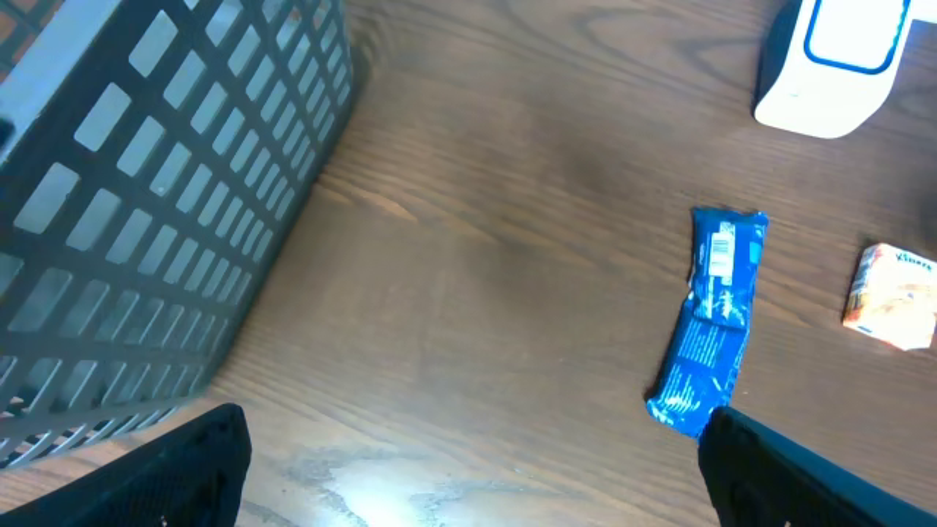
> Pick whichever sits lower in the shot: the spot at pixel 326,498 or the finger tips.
The spot at pixel 326,498
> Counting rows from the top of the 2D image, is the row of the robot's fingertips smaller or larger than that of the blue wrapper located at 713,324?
Larger
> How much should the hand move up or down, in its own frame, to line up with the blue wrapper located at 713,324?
13.6cm down
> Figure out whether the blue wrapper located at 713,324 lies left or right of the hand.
Right
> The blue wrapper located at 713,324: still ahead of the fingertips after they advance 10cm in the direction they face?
Yes
